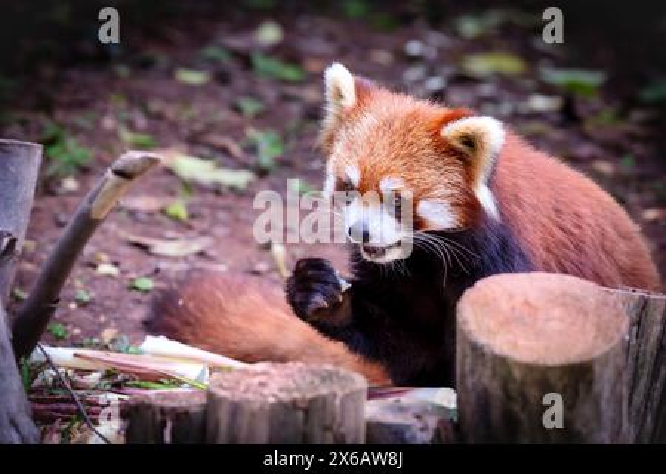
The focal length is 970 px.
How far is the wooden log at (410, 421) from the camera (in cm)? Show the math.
Edges: (366, 421), (455, 421)
Real span ≈ 29.0 cm
Apparent span = 455 - 366 = 89 px
Depth = focal length * real span / apparent span = 970 * 29.0 / 89 = 316.1 cm
